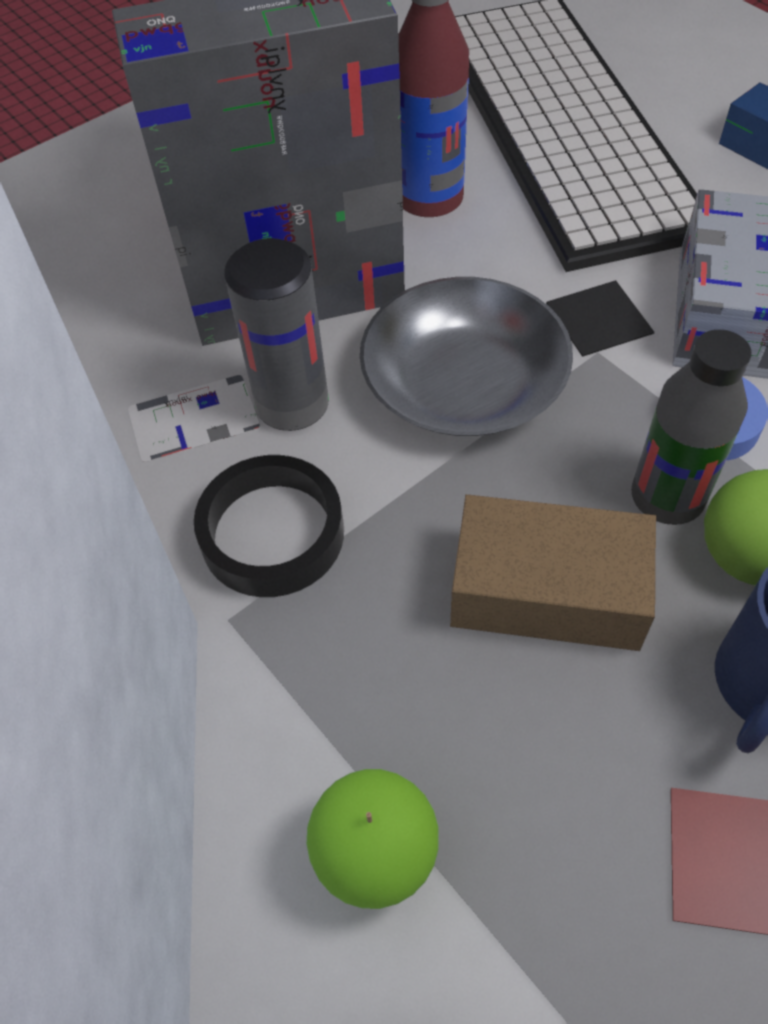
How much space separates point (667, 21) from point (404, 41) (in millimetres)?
395

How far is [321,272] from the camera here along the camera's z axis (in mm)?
694

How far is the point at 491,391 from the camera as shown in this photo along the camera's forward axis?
0.682 m

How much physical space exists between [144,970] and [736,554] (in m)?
0.384

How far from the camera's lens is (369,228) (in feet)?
2.206

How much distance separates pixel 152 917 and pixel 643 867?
254 mm

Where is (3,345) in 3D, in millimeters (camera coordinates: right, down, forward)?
(-123, -54, 309)

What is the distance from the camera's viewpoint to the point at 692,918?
0.488 meters

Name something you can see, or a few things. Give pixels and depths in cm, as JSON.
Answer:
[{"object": "card", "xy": [192, 418], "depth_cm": 68.5}, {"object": "keyboard", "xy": [573, 137], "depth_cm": 81.8}]

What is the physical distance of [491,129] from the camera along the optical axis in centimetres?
84.5

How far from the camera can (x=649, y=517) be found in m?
0.569

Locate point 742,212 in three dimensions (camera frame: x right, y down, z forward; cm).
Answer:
(25.9, -21.6, 68.9)

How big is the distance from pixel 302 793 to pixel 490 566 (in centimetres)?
16.7

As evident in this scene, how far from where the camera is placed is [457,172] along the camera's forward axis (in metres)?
0.769

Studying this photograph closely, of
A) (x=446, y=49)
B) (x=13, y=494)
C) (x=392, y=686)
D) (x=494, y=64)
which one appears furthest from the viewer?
(x=494, y=64)

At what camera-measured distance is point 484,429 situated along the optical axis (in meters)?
0.649

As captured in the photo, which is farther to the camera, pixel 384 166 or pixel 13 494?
pixel 384 166

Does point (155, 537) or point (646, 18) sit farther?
point (646, 18)
